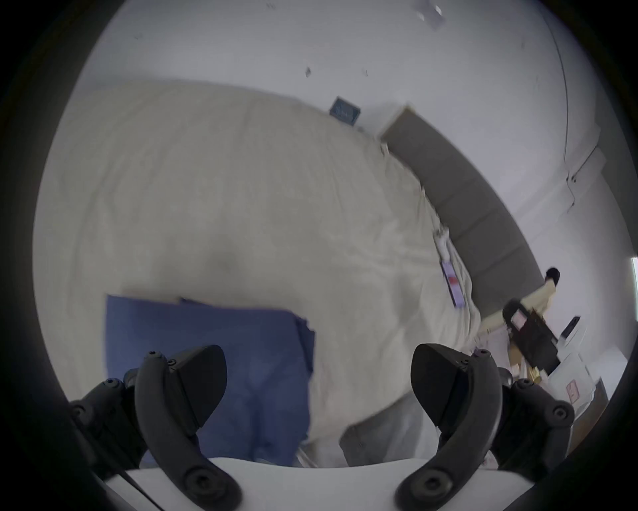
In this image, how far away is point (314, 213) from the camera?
0.36m

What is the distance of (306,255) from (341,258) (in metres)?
0.07

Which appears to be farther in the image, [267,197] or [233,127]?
[233,127]

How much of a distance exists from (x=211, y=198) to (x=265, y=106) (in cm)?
54.0

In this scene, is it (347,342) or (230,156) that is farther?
(230,156)

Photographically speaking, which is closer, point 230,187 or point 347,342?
point 347,342

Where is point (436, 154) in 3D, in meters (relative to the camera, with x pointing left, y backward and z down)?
(-0.539, -0.679, -0.467)

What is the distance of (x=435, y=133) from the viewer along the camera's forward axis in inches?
26.51

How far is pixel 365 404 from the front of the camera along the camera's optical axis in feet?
0.73

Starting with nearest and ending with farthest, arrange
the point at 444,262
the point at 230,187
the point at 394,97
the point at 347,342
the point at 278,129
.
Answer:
the point at 347,342, the point at 230,187, the point at 278,129, the point at 444,262, the point at 394,97

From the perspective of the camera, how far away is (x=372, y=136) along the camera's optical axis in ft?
3.10

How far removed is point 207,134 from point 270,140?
0.16 meters

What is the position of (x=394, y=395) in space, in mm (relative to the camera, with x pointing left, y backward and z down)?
(-131, -254, 243)

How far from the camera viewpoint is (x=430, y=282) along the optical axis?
460 mm

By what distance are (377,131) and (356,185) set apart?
2.905ft

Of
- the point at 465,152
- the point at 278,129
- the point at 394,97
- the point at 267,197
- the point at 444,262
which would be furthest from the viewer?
the point at 465,152

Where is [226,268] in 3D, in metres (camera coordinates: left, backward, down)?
(0.121, -0.224, 0.016)

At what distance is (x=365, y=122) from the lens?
3.210 feet

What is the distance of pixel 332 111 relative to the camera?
0.89m

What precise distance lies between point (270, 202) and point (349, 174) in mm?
298

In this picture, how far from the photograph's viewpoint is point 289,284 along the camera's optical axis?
0.26 metres

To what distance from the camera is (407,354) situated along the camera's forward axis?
306mm

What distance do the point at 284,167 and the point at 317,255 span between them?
0.721 feet
